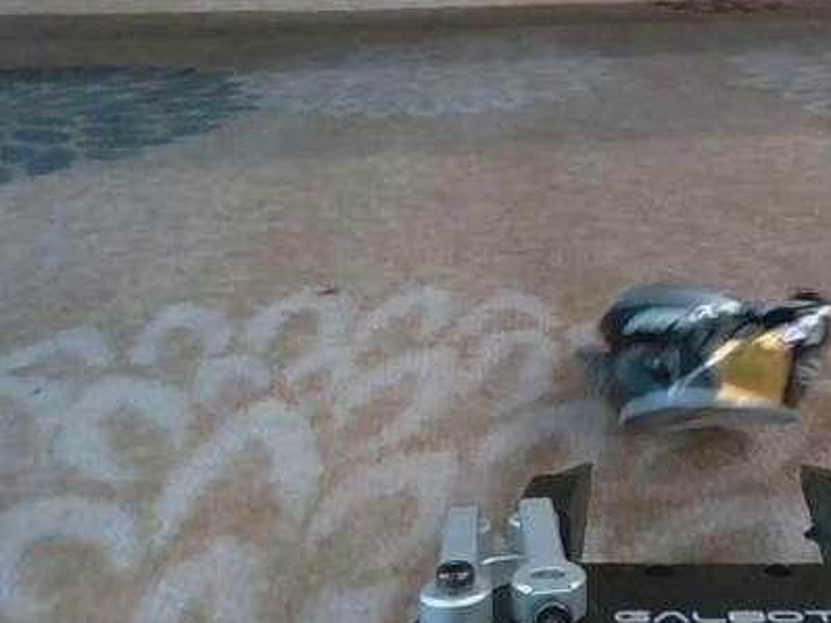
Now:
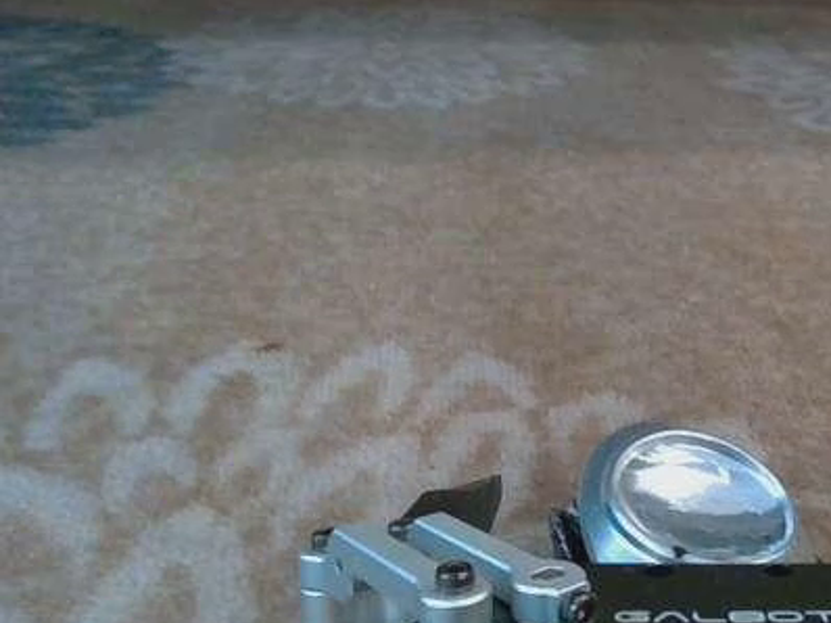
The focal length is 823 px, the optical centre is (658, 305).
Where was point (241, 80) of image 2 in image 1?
[299, 102]
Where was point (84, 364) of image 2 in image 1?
[174, 308]
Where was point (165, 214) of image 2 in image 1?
[237, 201]
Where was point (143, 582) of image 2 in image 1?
[228, 449]
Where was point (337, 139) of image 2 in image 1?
[384, 141]
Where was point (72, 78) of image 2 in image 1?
[153, 108]
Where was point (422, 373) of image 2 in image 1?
[460, 305]
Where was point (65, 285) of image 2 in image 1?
[156, 254]
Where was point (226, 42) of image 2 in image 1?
[285, 75]
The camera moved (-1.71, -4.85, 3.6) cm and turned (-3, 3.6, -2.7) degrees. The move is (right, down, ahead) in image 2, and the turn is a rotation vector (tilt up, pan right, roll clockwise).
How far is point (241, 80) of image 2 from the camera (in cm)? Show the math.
Match in image 1: (299, 102)
Lens distortion: small
With the camera's turn undone = (299, 102) rotated by (3, -3.6, 2.7) degrees = (241, 30)
Disparity in y = 30 − 80 = -50 px
Pixels from centre = 30 − 305 = -275 px
Depth = (focal length × move down − pixels from centre × move ahead) / disparity = (823 × (-4.85) − (-275) × 3.6) / (-50) = (-3991.55 − (-990)) / (-50) = -3001.55 / (-50) = 60.0 cm
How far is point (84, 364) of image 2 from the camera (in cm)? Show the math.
Match in image 1: (174, 308)
Lens distortion: small
With the camera's turn undone = (174, 308) rotated by (3, -3.6, 2.7) degrees = (102, 239)
Disparity in y = 239 − 364 = -125 px
Pixels from centre = 239 − 305 = -66 px
Depth = (focal length × move down − pixels from centre × move ahead) / disparity = (823 × (-4.85) − (-66) × 3.6) / (-125) = (-3991.55 − (-237.6)) / (-125) = -3753.95 / (-125) = 30.0 cm
